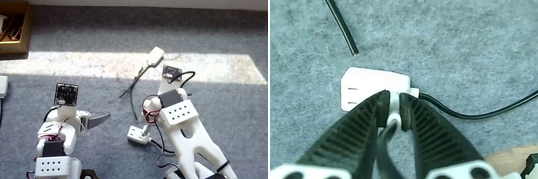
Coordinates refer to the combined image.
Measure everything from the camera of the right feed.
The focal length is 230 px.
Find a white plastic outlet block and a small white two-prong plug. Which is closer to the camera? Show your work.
White plastic outlet block: at (370, 84), depth ≈ 16.5 cm
Small white two-prong plug: at (391, 119), depth ≈ 11.7 cm
Comparison: 11.7 < 16.5
Closer to the camera: small white two-prong plug
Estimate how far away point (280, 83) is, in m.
0.184
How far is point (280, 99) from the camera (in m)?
0.189
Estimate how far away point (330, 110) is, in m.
0.192
